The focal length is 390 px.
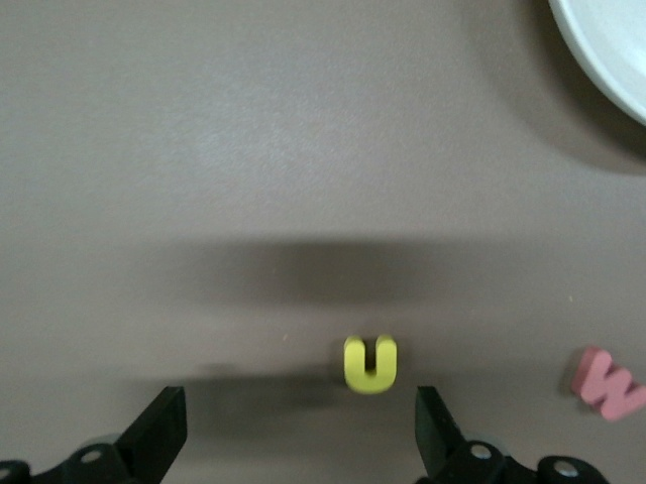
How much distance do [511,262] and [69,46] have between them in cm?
21.4

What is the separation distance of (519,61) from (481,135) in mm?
36

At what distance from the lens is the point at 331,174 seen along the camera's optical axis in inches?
6.79

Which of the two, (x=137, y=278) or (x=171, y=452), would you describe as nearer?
(x=171, y=452)

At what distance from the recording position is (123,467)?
9.8 cm

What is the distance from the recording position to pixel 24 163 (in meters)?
0.166

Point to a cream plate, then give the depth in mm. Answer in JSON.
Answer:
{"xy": [606, 51], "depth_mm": 159}

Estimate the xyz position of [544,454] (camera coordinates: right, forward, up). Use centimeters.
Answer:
(10.8, 19.2, -10.3)

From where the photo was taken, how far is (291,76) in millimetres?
167

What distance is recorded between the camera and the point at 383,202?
17.5 cm

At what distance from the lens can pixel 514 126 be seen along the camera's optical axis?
0.569 ft

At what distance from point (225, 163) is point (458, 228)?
108 millimetres

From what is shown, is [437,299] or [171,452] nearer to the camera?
[171,452]

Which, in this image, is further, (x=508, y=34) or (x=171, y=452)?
(x=508, y=34)

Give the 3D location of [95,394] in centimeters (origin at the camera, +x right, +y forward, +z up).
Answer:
(-10.7, 17.9, -6.9)

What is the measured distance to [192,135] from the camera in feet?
0.551

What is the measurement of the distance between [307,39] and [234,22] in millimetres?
31

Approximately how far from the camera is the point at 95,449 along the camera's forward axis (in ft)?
0.344
